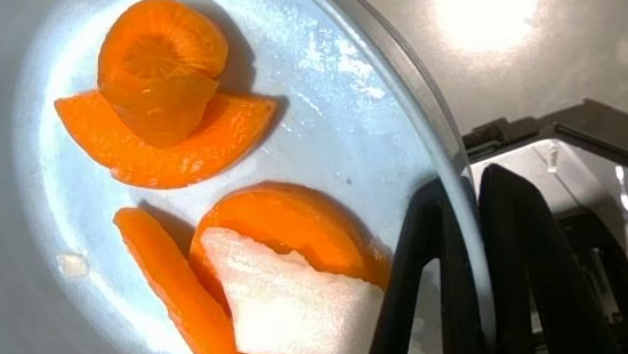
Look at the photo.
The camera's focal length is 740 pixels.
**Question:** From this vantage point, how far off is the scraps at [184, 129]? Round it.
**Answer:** approximately 5 inches

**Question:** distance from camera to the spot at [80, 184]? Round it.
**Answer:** approximately 6 inches

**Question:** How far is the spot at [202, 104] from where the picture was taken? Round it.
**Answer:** approximately 5 inches

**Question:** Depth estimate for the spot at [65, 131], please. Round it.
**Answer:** approximately 6 inches

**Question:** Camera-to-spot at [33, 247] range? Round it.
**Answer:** approximately 6 inches

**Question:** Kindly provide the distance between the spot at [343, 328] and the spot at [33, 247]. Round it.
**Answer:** approximately 3 inches

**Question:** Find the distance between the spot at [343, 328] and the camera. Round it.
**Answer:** approximately 5 inches

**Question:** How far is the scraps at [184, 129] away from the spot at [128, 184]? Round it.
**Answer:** approximately 1 inch

